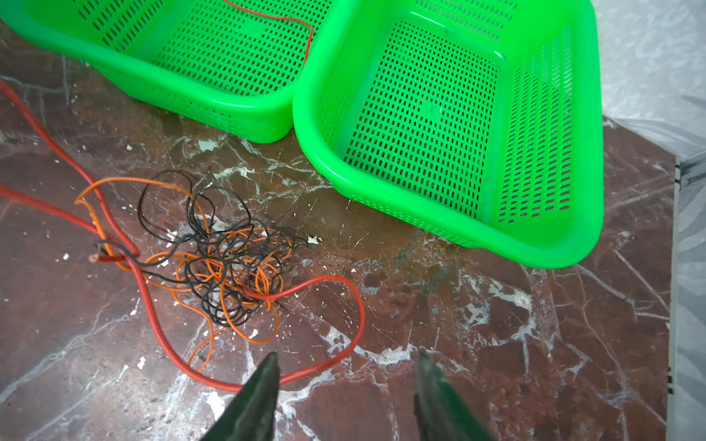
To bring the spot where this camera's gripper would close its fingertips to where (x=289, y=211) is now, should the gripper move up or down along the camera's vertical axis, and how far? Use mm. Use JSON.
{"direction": "up", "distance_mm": 61}

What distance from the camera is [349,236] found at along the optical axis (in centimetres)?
26.9

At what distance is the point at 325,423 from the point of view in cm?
21.5

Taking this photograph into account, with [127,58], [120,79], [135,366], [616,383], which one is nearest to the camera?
[127,58]

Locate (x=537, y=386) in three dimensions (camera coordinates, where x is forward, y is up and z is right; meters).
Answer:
(0.248, -0.154, 0.194)

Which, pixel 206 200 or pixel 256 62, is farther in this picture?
pixel 256 62

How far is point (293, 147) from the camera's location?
29.3cm

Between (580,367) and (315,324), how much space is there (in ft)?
0.921

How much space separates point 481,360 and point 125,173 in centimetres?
40.6

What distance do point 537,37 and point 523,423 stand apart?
17.06 inches

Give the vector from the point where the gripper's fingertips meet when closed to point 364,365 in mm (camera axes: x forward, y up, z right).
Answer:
(139, -75, 21)

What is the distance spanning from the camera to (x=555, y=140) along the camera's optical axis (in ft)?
0.846

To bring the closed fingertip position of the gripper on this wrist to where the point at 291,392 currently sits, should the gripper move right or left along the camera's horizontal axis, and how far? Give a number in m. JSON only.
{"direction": "left", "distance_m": 0.045}

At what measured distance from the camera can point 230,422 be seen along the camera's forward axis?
0.063m

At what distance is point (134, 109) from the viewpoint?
282 millimetres

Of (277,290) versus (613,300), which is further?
(613,300)

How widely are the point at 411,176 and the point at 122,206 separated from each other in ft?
1.006

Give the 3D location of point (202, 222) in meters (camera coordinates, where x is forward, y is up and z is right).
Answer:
(0.253, 0.000, -0.143)

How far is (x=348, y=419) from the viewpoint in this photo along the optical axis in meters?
0.218

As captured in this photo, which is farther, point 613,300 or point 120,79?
point 613,300

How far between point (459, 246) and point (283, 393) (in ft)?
0.743

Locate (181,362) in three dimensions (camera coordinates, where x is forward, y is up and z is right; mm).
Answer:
(209, -111, -136)

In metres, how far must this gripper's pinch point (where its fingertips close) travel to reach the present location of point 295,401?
0.161

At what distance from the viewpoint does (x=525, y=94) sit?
325 mm

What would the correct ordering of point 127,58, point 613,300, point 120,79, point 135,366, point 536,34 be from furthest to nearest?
point 536,34 → point 613,300 → point 120,79 → point 135,366 → point 127,58

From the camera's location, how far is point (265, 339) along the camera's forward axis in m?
0.229

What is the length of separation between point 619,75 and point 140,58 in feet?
2.171
